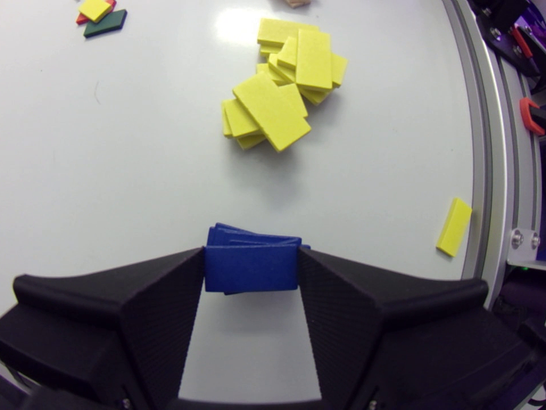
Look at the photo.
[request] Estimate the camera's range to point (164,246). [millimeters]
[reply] 153 mm.
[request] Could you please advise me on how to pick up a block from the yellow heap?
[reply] Please take one from the top first and lift it gently, so the loosely stacked blocks beneath it don't slide.
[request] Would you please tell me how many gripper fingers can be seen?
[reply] There are two black gripper fingers in view.
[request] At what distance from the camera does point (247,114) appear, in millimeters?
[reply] 130 mm.
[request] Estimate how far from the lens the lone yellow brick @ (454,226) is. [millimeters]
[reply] 163 mm.
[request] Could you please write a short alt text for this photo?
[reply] A black gripper holds a block above a pale tabletop scattered with small coloured blocks.
